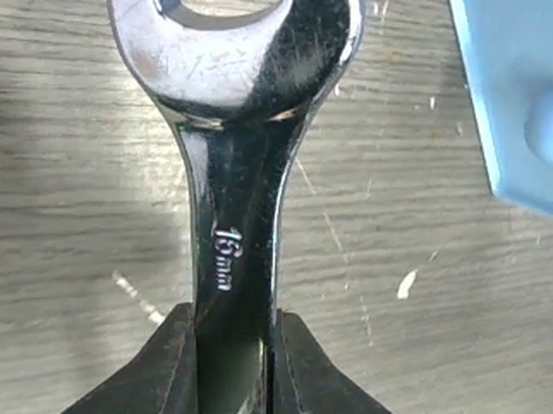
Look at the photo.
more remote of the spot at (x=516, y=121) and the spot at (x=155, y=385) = the spot at (x=516, y=121)
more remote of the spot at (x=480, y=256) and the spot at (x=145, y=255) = the spot at (x=480, y=256)
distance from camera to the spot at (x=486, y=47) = 18.8 centimetres
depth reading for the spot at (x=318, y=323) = 19.9 centimetres
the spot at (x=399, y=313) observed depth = 21.6 centimetres
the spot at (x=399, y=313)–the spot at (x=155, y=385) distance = 13.4 centimetres
